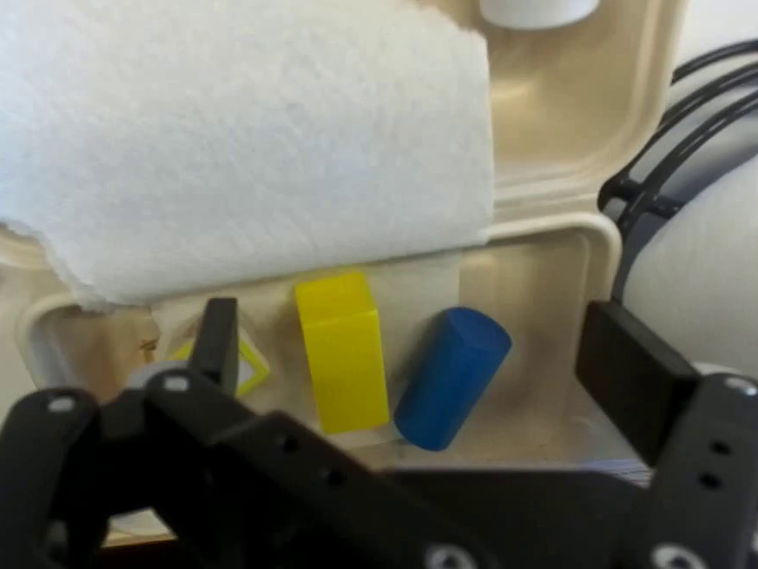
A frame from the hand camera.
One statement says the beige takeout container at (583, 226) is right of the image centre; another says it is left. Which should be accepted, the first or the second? The first.
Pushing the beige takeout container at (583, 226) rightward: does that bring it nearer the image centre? No.
